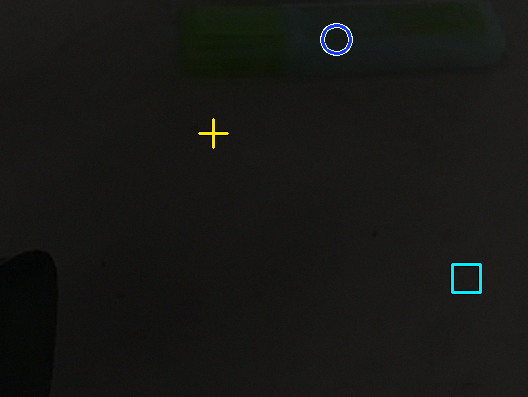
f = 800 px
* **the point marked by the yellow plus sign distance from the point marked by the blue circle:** 49 mm.
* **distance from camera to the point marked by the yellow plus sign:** 221 mm.
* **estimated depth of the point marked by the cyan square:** 206 mm.
